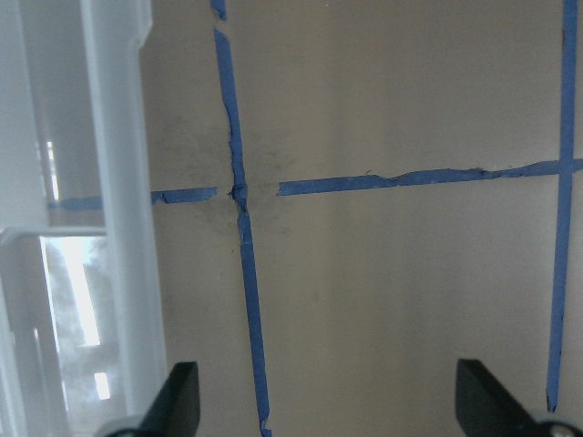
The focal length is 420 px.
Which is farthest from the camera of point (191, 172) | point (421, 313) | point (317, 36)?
point (421, 313)

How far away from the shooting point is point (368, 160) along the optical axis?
307mm

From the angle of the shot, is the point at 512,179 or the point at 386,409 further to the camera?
the point at 386,409

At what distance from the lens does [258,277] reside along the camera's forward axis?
327 mm

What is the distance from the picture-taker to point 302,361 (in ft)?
1.125

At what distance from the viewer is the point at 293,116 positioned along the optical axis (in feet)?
0.987

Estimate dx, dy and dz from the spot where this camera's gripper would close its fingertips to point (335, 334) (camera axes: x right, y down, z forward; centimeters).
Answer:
(2.0, 3.5, 17.8)

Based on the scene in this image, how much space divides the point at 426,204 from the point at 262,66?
0.155 meters

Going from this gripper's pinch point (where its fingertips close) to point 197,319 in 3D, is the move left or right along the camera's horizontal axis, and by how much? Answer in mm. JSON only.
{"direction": "left", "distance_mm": 90}

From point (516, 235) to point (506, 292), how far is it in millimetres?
46

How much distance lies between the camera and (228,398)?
351 mm

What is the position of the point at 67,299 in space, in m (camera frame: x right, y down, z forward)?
(-0.182, 0.067, 0.333)

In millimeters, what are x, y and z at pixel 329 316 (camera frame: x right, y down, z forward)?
(26, 80, 334)

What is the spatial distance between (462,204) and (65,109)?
0.298 meters

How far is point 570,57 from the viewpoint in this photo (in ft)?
0.950

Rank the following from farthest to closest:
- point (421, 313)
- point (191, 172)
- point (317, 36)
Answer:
1. point (421, 313)
2. point (191, 172)
3. point (317, 36)

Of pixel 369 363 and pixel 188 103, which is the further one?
pixel 369 363

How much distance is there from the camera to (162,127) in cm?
30.3

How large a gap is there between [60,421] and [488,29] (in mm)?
457

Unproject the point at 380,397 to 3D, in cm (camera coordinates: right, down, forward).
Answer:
(6.9, 15.1, 34.9)

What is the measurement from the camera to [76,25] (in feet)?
0.949

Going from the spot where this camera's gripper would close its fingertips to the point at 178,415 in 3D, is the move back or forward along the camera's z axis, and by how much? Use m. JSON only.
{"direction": "back", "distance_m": 0.037}

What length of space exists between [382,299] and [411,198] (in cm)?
8.3

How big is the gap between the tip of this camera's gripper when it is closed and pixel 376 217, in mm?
174

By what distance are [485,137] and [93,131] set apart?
0.930 ft

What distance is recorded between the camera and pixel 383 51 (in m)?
0.291
